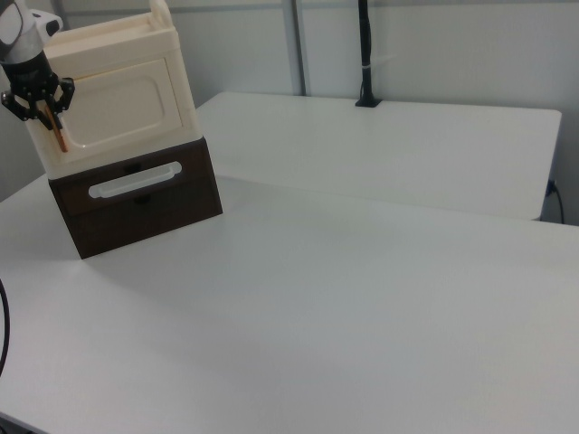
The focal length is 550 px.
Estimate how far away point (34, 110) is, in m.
1.042
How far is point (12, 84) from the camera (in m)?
0.978
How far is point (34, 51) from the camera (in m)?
0.933
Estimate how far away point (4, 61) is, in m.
0.922
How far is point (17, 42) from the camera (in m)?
0.900
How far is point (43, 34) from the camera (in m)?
0.947
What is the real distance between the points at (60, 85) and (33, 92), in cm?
4.9
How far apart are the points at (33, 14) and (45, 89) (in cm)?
13.0
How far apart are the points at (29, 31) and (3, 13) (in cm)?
10.6
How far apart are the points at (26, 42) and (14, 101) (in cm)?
14.8
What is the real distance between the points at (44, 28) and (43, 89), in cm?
11.2
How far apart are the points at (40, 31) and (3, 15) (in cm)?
13.3
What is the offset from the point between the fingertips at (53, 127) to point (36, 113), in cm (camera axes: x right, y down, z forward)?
-1.1, -1.7, -5.2
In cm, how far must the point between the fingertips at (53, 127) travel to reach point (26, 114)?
6.5
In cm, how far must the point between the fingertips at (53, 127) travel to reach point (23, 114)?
6.9
